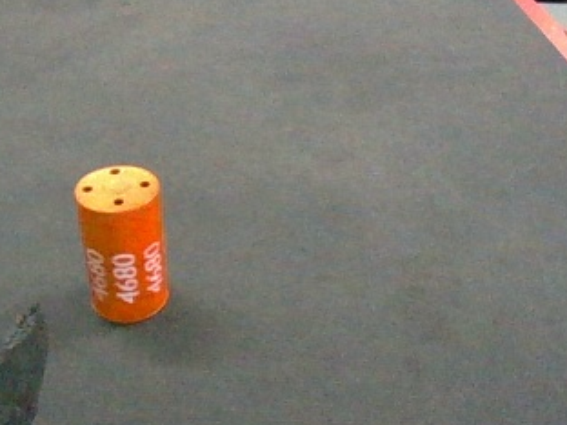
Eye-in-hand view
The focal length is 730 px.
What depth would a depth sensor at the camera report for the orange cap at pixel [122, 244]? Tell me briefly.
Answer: Maybe 38.5 cm.
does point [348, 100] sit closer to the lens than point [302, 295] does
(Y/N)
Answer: N
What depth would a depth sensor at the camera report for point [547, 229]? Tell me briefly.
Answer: 52.2 cm.
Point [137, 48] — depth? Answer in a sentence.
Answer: It's roughly 78.7 cm from the lens.
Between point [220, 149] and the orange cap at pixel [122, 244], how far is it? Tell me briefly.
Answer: Around 23.0 cm, point to point.
